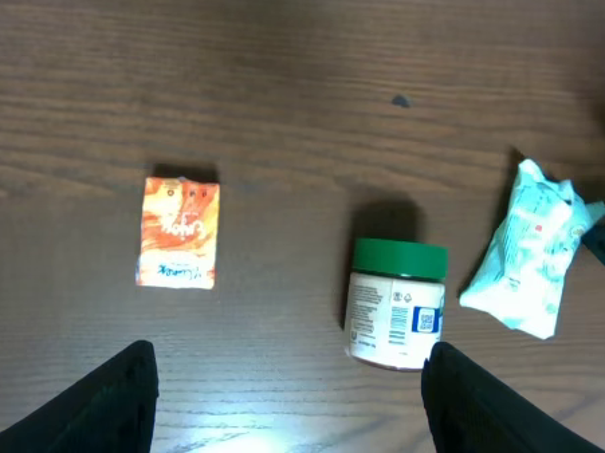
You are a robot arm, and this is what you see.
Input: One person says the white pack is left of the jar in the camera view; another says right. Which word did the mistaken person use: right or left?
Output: left
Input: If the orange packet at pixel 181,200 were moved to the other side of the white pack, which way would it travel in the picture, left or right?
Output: right
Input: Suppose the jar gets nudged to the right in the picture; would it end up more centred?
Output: no
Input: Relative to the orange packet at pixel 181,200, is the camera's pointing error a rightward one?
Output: yes
